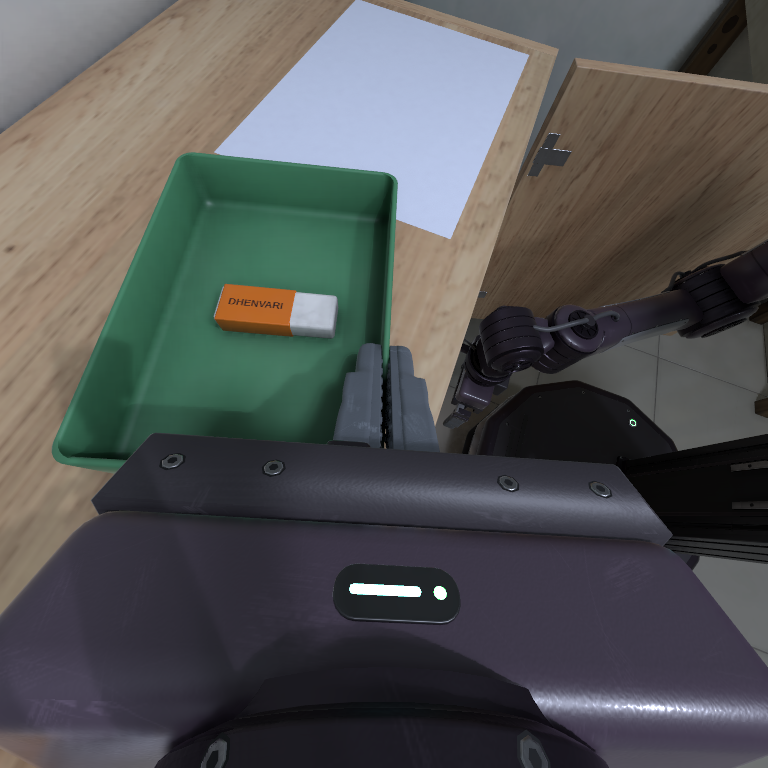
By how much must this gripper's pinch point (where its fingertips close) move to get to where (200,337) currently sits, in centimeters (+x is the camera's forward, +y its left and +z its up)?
(1.5, 9.9, 1.5)

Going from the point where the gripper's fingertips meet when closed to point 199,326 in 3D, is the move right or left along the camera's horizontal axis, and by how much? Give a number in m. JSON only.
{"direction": "left", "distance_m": 0.101}

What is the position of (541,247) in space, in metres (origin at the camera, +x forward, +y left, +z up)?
(0.626, -0.297, 0.257)

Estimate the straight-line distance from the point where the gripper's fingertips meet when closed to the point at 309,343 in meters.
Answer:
0.046

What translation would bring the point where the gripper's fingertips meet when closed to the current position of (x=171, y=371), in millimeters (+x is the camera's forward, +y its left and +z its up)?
(7, 109, -4)

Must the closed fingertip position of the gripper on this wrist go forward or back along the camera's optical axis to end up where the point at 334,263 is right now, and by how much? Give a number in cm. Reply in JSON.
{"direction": "forward", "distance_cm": 4.1}

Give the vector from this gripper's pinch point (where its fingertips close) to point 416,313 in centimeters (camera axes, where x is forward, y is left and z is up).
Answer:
(7.2, -2.3, 4.0)

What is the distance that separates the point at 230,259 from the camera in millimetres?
200

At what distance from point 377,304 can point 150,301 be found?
0.118 m

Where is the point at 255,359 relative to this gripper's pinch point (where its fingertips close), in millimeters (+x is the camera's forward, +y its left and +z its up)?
(13, 68, 3)

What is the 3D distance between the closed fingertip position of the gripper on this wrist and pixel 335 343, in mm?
35

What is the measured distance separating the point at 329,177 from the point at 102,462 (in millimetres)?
182

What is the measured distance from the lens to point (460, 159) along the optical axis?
0.298m

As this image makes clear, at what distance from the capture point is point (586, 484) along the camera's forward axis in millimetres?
74

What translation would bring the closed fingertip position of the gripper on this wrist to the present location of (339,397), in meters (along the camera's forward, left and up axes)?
(0.008, 0.023, -0.017)

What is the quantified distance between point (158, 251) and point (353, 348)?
11.2 cm

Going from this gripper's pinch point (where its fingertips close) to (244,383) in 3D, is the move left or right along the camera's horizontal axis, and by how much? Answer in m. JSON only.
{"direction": "left", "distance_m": 0.072}

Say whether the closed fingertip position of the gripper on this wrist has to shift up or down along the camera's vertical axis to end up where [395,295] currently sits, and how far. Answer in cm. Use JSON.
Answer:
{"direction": "up", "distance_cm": 5.3}

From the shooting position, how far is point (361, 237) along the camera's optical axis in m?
0.214

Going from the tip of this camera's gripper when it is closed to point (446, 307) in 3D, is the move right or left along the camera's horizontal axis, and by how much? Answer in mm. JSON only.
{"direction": "right", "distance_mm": 45}
